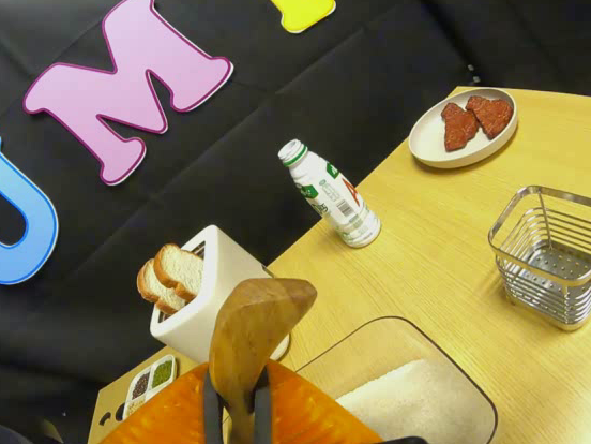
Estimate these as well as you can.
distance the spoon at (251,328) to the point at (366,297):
352 mm
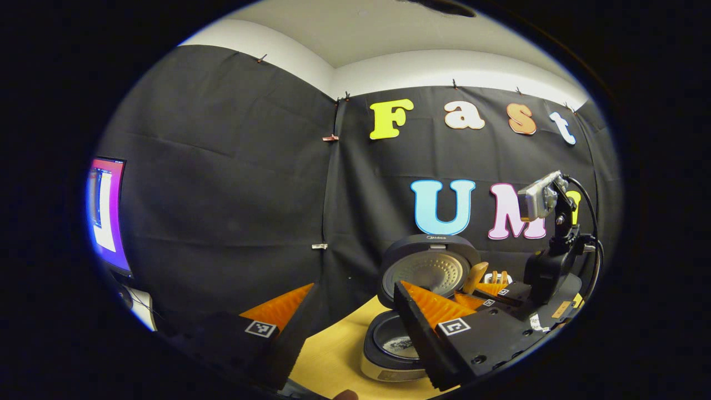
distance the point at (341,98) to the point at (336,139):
451 mm
